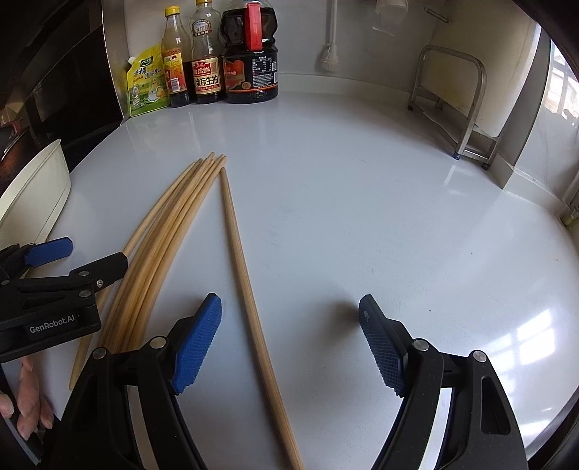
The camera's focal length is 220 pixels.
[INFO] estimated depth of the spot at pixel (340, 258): 0.14 m
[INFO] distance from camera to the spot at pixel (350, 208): 0.17 m
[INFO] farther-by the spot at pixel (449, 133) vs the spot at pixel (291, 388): 0.16 m
